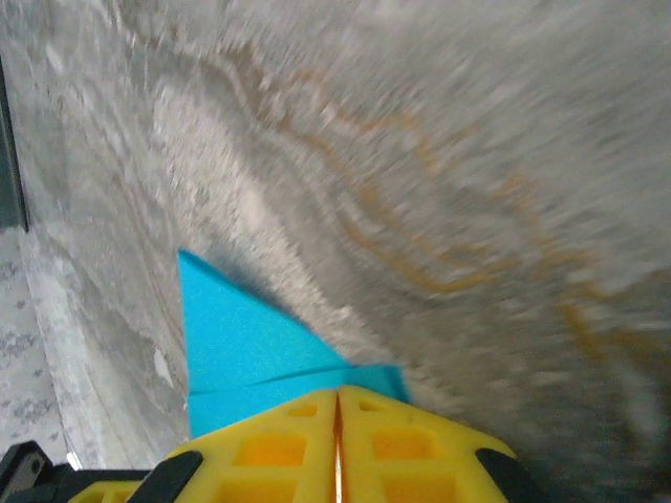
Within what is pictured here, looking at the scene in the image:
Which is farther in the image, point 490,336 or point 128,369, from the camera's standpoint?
point 128,369

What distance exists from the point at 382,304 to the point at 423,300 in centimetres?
1.0

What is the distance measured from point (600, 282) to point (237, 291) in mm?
92

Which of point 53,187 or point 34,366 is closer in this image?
point 53,187

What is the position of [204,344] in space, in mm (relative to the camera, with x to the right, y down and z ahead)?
(-44, 31, 136)

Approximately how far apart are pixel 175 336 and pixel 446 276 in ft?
0.463

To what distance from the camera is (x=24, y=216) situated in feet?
1.460

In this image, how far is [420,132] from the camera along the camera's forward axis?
0.067 metres

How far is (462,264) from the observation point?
2.63 inches

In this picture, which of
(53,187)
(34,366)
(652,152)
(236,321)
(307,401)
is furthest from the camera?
(34,366)

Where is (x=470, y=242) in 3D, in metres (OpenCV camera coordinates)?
(0.021, -0.001, 0.065)

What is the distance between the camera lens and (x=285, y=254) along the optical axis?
102 mm

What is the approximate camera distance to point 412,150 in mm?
69

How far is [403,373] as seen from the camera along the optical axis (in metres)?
0.082

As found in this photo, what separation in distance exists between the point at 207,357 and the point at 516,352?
0.343 feet

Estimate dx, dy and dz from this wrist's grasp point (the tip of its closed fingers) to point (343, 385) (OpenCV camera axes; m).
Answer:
(0.000, -0.004, 0.002)

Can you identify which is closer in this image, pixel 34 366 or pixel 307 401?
pixel 307 401

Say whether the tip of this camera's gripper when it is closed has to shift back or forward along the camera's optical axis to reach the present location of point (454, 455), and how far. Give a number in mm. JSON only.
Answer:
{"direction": "back", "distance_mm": 31}

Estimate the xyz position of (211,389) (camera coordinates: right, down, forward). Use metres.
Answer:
(-0.043, 0.047, 0.139)

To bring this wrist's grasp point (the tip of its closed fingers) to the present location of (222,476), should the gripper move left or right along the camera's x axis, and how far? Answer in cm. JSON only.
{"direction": "left", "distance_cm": 1.7}

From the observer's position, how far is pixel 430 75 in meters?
0.064

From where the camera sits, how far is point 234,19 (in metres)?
0.098

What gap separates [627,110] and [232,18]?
8.8 cm

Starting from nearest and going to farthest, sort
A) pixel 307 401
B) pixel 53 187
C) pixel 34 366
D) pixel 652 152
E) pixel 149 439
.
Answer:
pixel 652 152 < pixel 307 401 < pixel 149 439 < pixel 53 187 < pixel 34 366

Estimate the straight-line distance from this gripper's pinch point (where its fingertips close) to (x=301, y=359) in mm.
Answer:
18

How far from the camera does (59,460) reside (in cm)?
67.4
